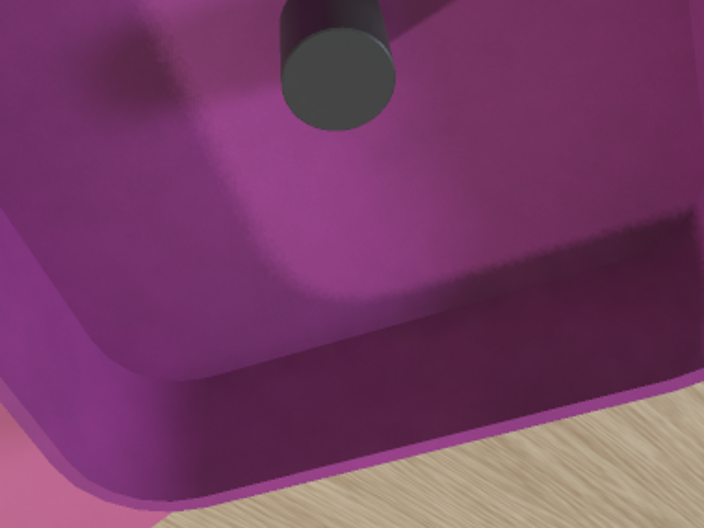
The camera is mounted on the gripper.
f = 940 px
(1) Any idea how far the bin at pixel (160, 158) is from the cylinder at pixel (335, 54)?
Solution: 7.2 centimeters
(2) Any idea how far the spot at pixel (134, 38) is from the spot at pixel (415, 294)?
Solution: 11.8 centimeters
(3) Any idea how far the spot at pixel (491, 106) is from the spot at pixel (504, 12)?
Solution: 2.7 centimeters
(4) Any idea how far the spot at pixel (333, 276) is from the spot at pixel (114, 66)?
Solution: 9.3 centimeters
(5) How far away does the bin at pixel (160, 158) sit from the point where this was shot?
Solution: 26.0 centimeters
